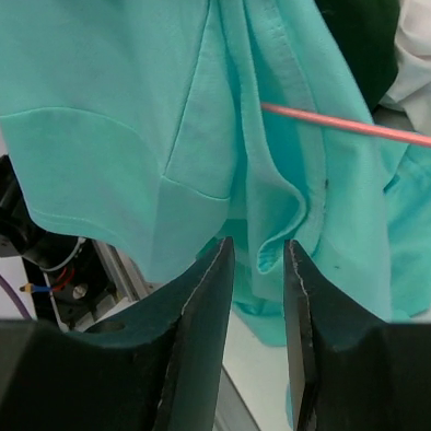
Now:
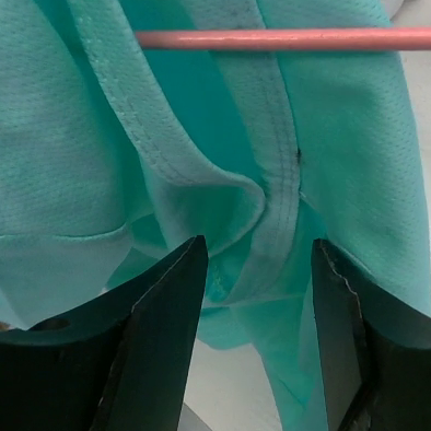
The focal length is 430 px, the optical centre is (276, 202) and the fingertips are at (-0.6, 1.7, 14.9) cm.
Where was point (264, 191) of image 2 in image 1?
[306, 203]
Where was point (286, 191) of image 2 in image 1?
[318, 207]
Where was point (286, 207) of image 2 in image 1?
[317, 217]
